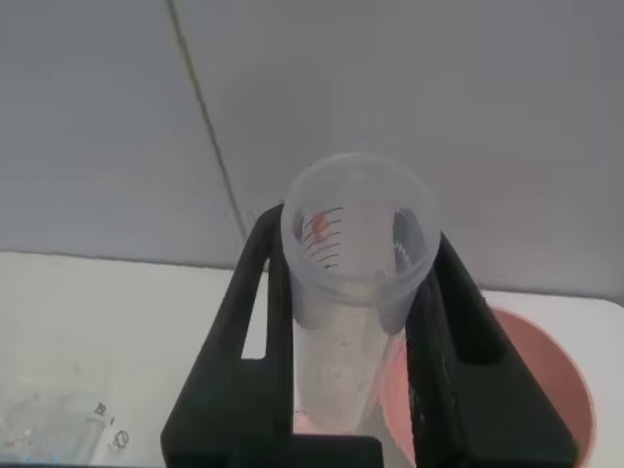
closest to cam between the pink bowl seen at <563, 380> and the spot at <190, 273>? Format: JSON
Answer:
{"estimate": "pink bowl seen at <563, 380>"}
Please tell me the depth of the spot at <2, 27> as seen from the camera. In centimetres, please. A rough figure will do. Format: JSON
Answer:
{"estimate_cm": 30}
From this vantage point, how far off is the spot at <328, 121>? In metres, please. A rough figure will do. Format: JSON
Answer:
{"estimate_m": 0.32}
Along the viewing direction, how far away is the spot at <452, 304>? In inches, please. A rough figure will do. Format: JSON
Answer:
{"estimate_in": 4}
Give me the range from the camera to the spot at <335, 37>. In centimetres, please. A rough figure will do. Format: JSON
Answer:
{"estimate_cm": 27}
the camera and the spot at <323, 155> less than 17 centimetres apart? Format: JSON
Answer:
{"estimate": false}
